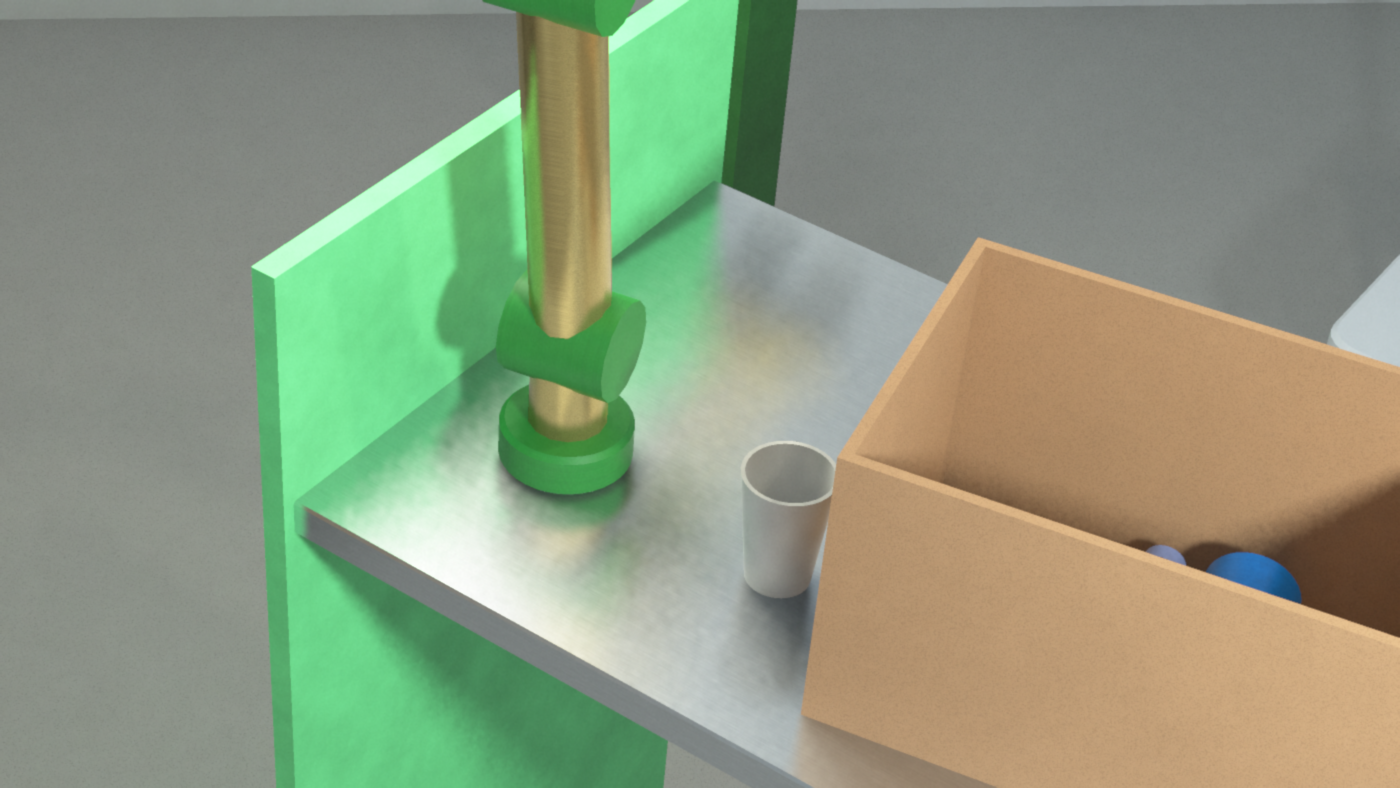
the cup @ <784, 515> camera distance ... 1.65 meters
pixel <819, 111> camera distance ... 3.94 meters
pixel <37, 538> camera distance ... 3.05 meters
